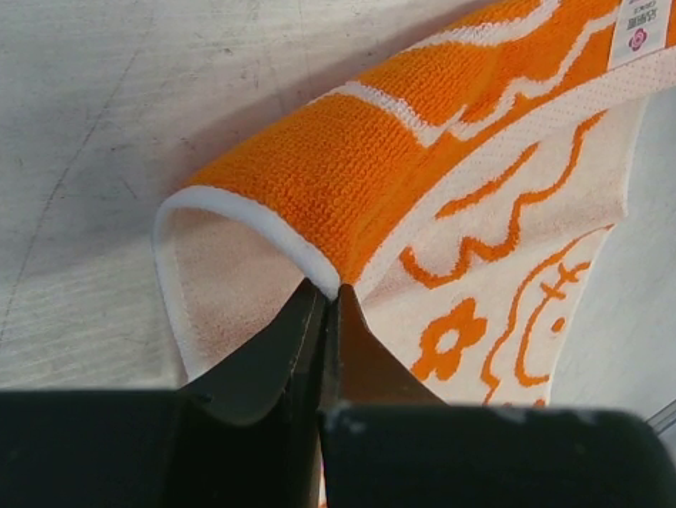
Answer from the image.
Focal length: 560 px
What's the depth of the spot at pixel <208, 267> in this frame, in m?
about 0.172 meters
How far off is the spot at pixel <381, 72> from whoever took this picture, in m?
about 0.161 meters
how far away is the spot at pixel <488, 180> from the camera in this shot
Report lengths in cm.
about 22.5 centimeters
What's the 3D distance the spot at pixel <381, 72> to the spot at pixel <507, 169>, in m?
about 0.090 meters
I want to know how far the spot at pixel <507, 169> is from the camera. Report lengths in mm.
about 228 millimeters
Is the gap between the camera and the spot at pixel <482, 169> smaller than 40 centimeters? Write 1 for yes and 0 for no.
1
